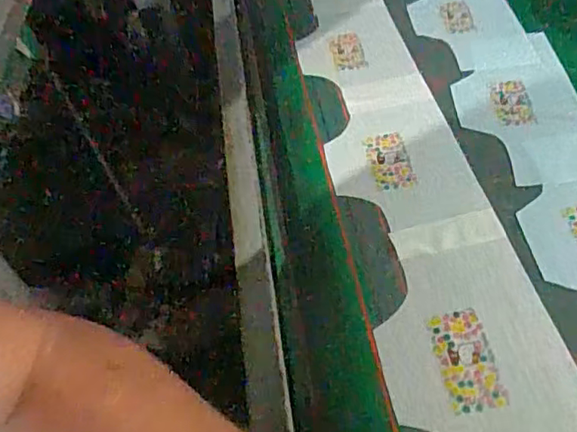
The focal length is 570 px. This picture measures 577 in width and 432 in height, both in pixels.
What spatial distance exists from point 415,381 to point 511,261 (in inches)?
6.83

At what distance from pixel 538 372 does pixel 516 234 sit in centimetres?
16.8

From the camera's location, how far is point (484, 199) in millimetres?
646

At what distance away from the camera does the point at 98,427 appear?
0.402 meters

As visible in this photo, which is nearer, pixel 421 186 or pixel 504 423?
pixel 504 423

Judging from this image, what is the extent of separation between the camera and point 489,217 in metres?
0.629

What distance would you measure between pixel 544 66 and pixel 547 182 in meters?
0.264

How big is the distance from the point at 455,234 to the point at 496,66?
0.348 m

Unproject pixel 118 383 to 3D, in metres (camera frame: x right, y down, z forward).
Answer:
(-0.115, 0.115, 0.423)

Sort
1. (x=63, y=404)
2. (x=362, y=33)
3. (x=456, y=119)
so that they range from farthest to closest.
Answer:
(x=362, y=33) → (x=456, y=119) → (x=63, y=404)

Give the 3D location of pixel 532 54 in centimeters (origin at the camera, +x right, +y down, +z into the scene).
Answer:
(38.0, -25.3, 83.7)

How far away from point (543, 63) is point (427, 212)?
1.206ft

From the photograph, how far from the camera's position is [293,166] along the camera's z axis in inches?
29.85

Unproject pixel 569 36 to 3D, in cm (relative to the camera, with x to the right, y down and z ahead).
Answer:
(45.1, -28.9, 85.0)

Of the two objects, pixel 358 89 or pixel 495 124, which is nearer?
pixel 495 124

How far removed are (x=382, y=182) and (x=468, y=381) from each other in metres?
0.276

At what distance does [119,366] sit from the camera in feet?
1.408

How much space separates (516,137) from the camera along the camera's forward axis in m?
0.721

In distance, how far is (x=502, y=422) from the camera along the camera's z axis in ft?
1.556

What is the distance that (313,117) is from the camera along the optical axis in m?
0.808

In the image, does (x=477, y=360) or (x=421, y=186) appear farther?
(x=421, y=186)

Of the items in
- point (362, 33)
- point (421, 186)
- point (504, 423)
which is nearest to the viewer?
point (504, 423)

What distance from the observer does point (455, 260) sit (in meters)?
0.598
